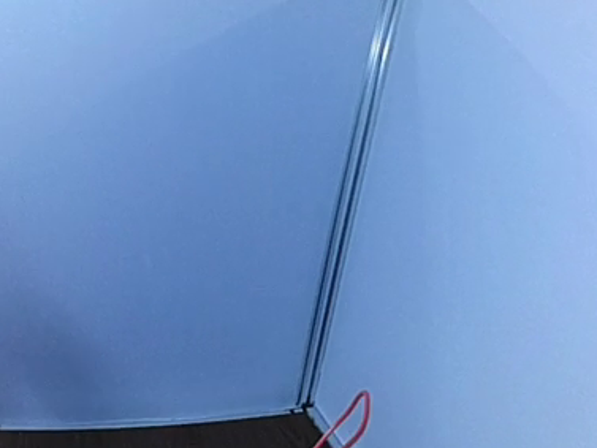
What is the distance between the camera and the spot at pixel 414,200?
It's roughly 84 cm from the lens.
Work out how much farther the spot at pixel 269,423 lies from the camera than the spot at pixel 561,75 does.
Roughly 45 cm.
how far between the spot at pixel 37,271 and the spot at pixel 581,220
My estimate is 81 cm.
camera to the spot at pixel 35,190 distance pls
Close to 78 cm.
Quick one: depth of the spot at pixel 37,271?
It's 82 cm away.
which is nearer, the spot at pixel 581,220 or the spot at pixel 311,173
The spot at pixel 581,220, it seems.
